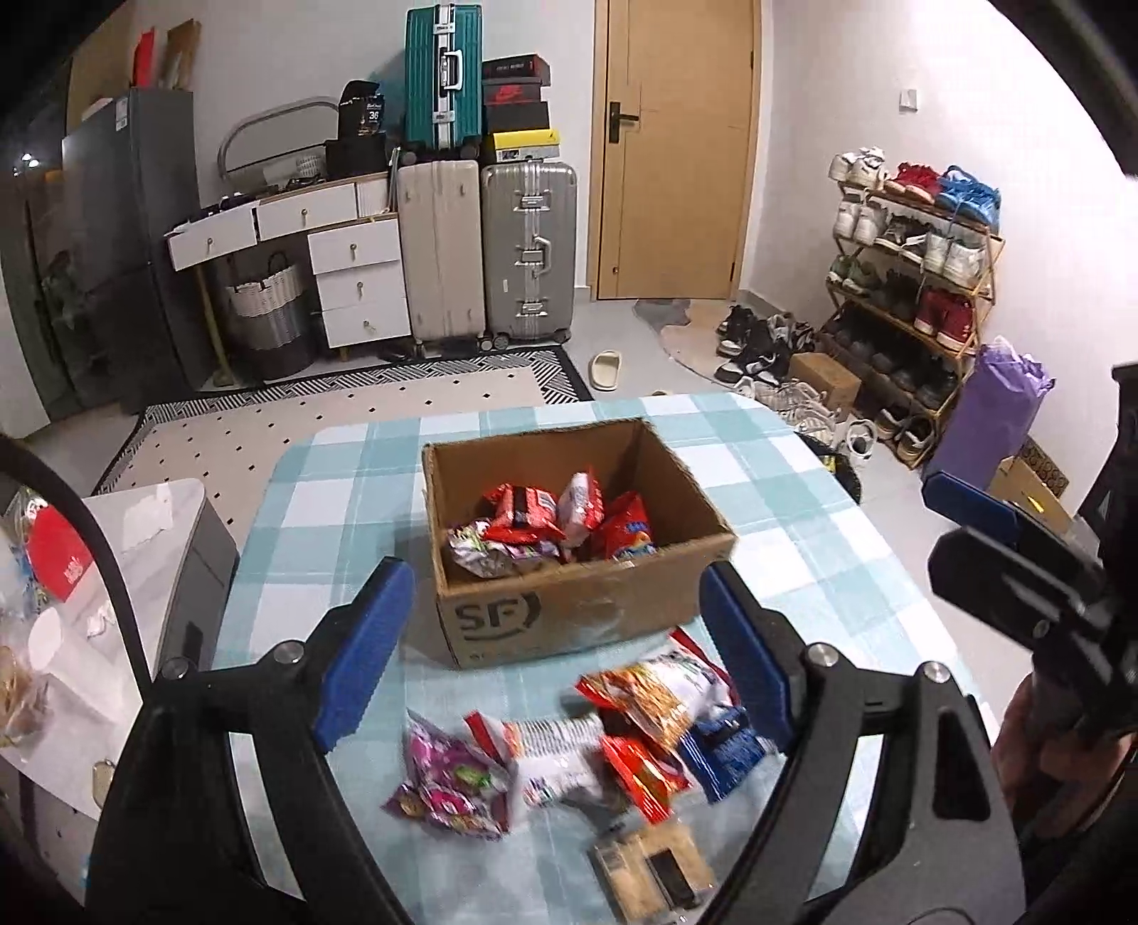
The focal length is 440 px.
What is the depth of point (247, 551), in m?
0.429
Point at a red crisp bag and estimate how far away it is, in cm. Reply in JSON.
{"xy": [527, 511], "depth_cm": 41.3}
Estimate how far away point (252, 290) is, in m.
1.362
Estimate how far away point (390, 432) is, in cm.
61.7
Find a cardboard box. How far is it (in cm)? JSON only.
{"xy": [582, 605], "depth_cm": 33.2}
